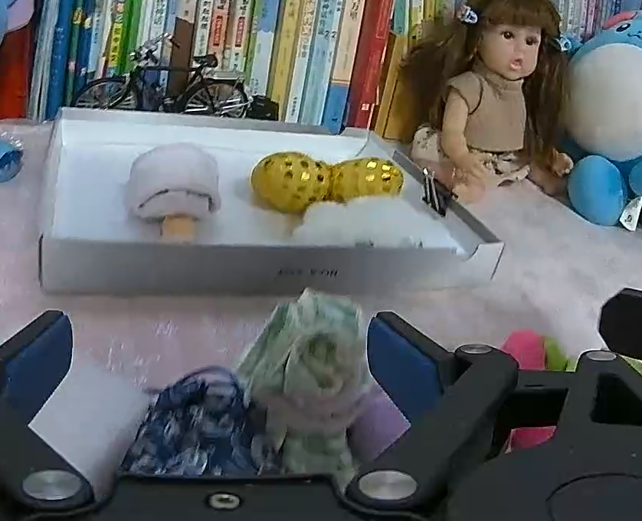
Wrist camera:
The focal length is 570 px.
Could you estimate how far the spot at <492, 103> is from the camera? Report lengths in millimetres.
567
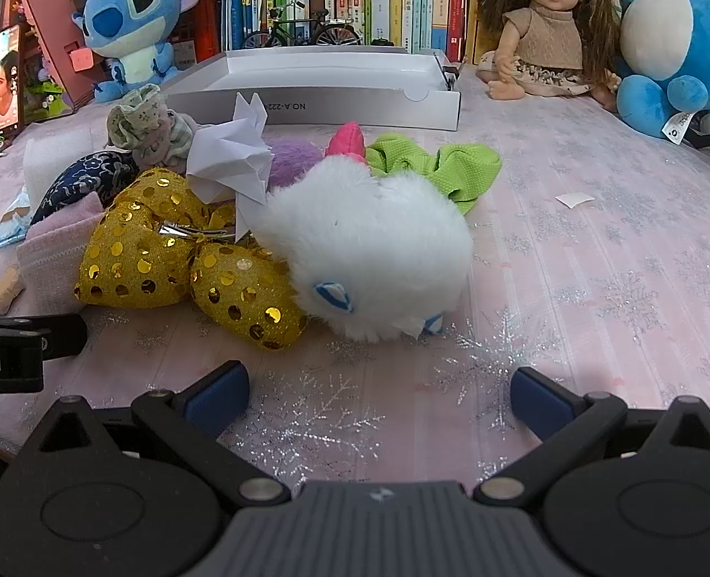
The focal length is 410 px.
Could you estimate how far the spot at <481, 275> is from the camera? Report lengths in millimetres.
198
